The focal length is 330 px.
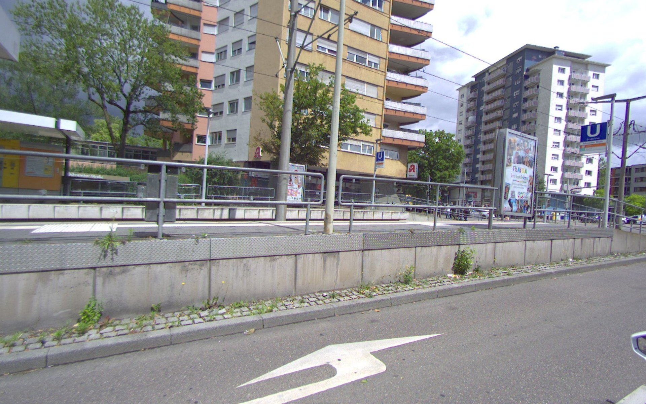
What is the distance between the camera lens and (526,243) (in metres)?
7.95

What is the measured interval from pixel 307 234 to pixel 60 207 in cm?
976

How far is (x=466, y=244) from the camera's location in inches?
265

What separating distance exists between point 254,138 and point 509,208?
25.0m

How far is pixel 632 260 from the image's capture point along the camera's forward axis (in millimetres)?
9692

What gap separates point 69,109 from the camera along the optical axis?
2842 centimetres

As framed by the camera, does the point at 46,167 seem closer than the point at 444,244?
No

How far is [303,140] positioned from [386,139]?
12.3 m

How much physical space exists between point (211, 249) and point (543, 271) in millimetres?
7009

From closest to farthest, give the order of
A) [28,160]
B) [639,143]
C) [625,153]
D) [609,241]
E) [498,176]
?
1. [498,176]
2. [609,241]
3. [28,160]
4. [639,143]
5. [625,153]

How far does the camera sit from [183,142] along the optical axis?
3431 cm

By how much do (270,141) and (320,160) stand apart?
715cm

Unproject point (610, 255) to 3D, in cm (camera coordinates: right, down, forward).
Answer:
(829, 141, 963)

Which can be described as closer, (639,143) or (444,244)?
(444,244)

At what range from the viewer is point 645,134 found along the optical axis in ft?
77.2

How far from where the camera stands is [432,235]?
6.19 metres

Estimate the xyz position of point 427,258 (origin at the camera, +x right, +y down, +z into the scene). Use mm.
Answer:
(1903, 976, 6200)

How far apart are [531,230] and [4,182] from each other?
1621 cm

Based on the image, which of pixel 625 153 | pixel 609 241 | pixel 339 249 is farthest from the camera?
pixel 625 153

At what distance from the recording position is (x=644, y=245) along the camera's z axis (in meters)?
12.2

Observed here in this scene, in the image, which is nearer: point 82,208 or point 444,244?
point 444,244

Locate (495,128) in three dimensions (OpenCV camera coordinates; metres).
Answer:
(3.86, -1.66, 7.54)

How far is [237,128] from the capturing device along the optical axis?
1232 inches
